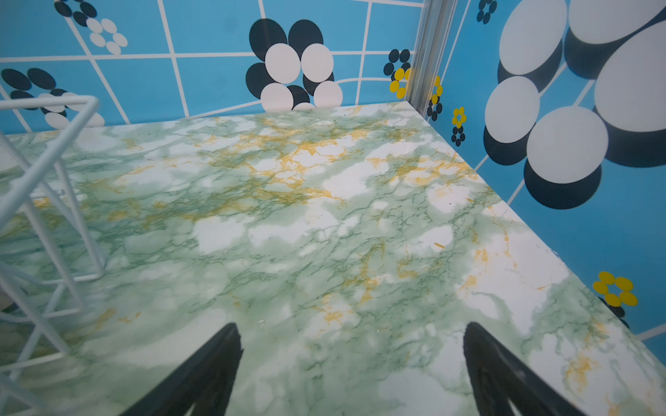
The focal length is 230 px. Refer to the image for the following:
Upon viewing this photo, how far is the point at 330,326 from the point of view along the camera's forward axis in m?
0.167

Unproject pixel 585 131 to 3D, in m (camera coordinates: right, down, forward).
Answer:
(0.238, -0.068, 0.238)

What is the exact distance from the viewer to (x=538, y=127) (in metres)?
0.280

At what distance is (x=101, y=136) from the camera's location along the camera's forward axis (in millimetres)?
304

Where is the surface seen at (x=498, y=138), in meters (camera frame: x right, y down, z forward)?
(0.209, -0.085, 0.333)

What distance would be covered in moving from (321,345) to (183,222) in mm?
171

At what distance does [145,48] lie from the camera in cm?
31.8

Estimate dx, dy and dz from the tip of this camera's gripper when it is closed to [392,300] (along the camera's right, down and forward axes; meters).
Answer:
(0.033, 0.022, 0.088)

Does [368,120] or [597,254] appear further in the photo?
[368,120]

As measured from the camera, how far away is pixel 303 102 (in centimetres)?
42.6

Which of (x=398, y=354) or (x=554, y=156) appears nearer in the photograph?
(x=398, y=354)

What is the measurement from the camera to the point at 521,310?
0.185 meters

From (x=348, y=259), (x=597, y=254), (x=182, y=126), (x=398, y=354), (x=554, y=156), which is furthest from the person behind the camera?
(x=182, y=126)

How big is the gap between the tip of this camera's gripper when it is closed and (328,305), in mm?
88

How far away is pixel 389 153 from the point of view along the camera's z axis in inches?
12.56

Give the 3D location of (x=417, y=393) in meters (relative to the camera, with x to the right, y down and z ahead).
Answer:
(0.040, 0.113, 0.145)

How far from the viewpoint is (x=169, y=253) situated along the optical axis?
20.1cm

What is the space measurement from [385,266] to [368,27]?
0.368m

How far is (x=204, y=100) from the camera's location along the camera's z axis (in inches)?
14.82

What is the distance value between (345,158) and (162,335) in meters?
0.237

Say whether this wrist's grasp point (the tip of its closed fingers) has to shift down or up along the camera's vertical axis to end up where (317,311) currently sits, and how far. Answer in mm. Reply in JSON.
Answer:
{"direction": "down", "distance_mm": 27}

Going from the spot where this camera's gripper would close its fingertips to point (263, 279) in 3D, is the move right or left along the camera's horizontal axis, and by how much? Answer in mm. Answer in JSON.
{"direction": "left", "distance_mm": 71}

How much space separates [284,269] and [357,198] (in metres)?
0.105

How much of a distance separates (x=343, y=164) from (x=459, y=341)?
0.210 m

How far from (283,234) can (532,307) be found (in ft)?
0.714

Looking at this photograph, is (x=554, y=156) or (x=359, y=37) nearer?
(x=554, y=156)

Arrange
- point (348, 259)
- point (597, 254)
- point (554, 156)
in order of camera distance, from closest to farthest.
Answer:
point (348, 259) → point (597, 254) → point (554, 156)
